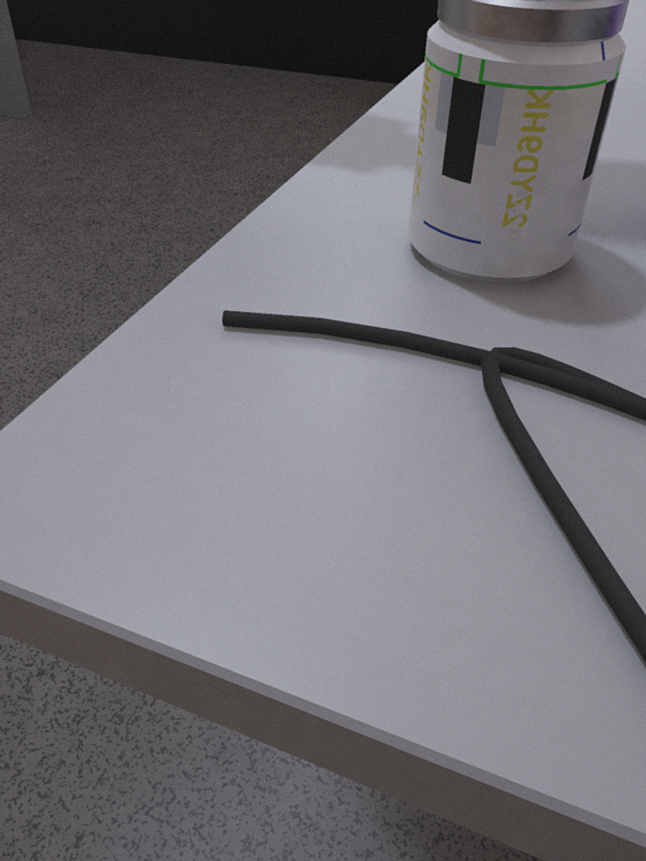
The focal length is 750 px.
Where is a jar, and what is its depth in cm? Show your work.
Location: (511, 132)
Endpoints: (418, 127), (600, 145)
Size in the image = sqrt((600 - 418)^2 + (145 - 127)^2) = 183 px
Actual size: about 7.8 cm
Distance = focal length * actual size / size in the image = 750 * 7.8 / 183 = 32.0 cm
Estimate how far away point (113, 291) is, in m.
1.789
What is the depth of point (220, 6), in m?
3.120
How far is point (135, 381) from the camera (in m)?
0.288
